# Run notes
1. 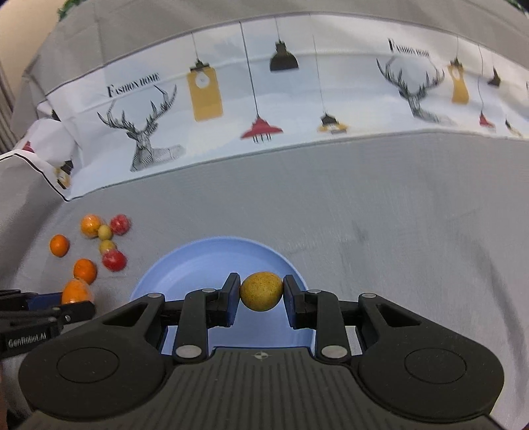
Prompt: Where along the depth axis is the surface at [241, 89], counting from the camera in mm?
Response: ~451 millimeters

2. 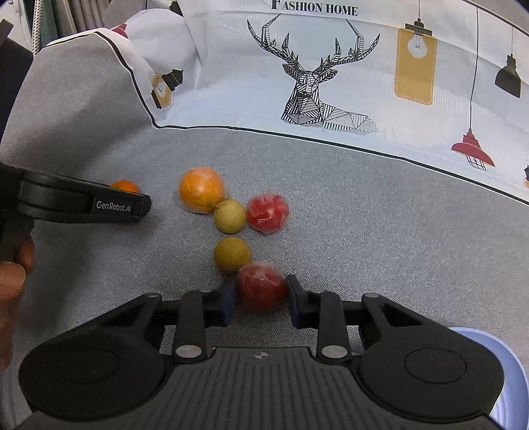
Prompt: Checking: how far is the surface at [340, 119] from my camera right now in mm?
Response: ~291 millimeters

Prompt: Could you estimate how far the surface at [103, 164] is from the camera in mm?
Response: ~258 millimeters

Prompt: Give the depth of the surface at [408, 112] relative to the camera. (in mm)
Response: ~274 millimeters

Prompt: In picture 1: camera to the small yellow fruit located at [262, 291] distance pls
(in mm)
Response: ~126 millimeters

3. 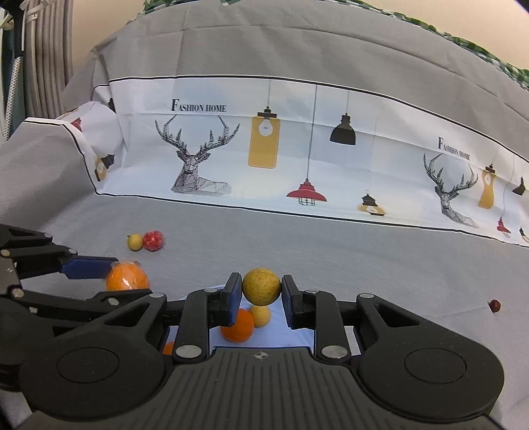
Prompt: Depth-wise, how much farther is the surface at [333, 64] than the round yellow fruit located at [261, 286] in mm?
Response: ~298 millimeters

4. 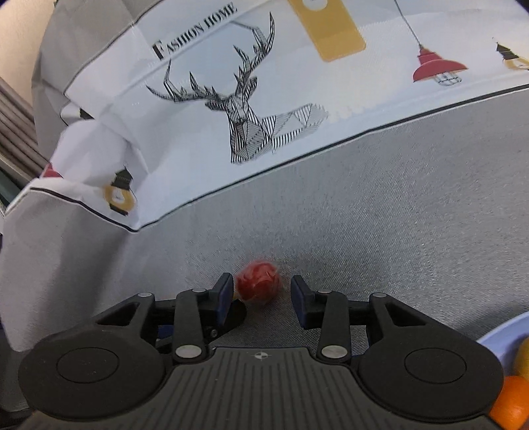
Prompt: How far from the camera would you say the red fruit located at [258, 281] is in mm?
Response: ~167 millimeters

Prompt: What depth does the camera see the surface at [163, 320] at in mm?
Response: ~85 millimeters

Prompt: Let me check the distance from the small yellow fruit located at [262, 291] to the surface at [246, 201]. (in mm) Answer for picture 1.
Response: ~231 millimeters

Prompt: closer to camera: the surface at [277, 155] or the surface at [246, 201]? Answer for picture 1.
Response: The surface at [246, 201]

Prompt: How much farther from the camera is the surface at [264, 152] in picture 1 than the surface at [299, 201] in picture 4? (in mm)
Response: 211 millimeters

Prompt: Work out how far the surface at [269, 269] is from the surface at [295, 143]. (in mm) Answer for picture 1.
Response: ~253 millimeters

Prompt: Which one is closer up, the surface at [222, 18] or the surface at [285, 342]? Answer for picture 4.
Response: The surface at [285, 342]

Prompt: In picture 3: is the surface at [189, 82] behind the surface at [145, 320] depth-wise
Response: Yep

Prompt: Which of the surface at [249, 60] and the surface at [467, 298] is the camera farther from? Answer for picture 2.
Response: The surface at [249, 60]

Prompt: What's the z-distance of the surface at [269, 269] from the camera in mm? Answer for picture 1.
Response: ~261 millimeters

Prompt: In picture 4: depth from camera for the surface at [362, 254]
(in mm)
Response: ~159 millimeters

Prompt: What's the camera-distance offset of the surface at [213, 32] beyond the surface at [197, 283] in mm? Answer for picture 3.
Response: ~113 millimeters

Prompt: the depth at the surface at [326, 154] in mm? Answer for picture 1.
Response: ~388 millimeters

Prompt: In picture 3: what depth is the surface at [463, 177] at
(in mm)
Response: ~463 millimeters

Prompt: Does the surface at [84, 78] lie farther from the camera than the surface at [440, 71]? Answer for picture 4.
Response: Yep

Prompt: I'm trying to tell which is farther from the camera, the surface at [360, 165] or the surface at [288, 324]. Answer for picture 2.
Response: The surface at [360, 165]

